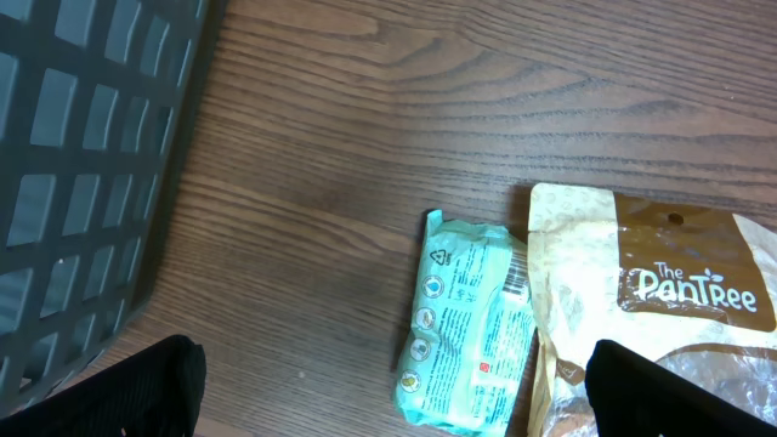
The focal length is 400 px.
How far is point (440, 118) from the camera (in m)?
0.242
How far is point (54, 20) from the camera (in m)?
0.121
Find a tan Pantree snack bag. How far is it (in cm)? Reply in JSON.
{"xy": [653, 272], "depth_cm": 19.2}
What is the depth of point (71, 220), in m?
0.157
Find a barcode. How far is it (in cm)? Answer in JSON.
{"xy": [516, 281], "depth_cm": 22.7}
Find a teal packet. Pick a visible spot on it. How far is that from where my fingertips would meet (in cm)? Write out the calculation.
Where the fingertips would meet: at (386, 359), depth ~ 9.5 cm
Teal packet: at (465, 353), depth ~ 22.6 cm
Forward = object depth - fingertip depth = 22.6 - 9.5 = 13.1 cm
Right of the fingertips ~ 4.4 cm
Down from the fingertips ~ 4.3 cm
Distance = sqrt(forward**2 + right**2 + down**2) = sqrt(13.1**2 + 4.4**2 + 4.3**2) = 14.5 cm
